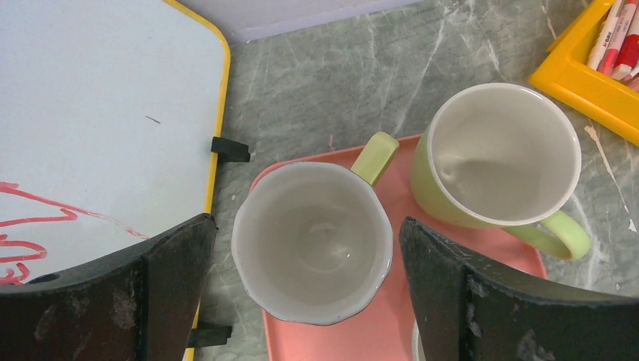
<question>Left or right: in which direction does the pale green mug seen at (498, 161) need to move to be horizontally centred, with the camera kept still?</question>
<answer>left</answer>
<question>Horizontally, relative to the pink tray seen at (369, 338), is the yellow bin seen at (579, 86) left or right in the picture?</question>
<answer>right</answer>
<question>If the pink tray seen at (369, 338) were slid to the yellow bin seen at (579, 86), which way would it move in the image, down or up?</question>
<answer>up</answer>
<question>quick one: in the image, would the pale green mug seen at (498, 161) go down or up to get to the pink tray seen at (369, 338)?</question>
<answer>down</answer>
